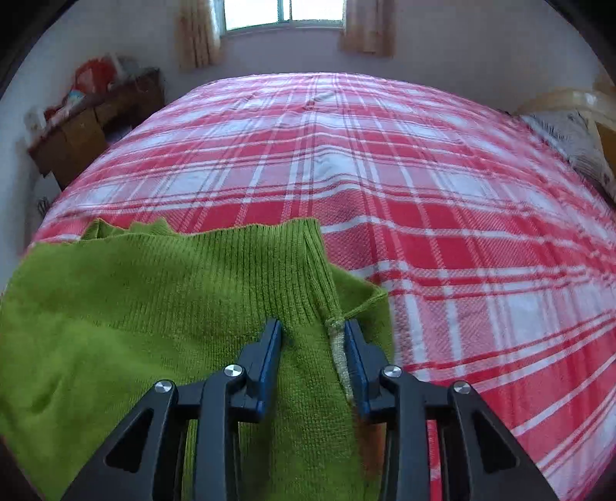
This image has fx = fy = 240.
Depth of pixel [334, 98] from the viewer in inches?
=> 16.6 in.
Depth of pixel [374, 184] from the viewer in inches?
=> 8.1 in.
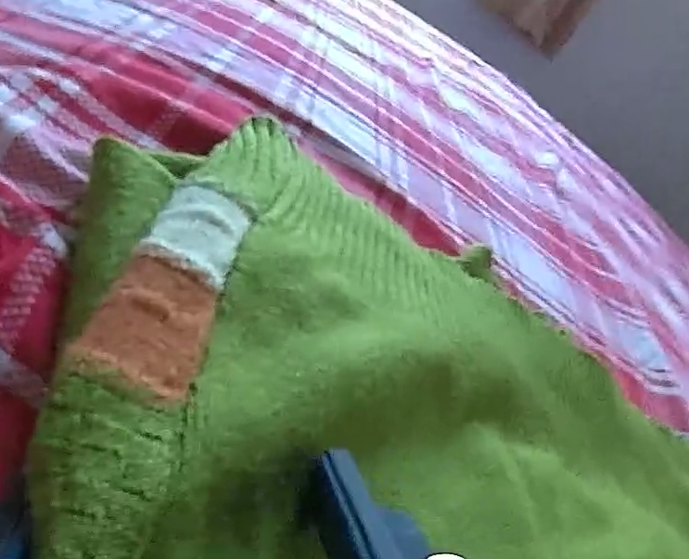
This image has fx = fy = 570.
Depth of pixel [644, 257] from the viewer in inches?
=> 28.9 in.
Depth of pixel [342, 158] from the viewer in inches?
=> 11.5 in.
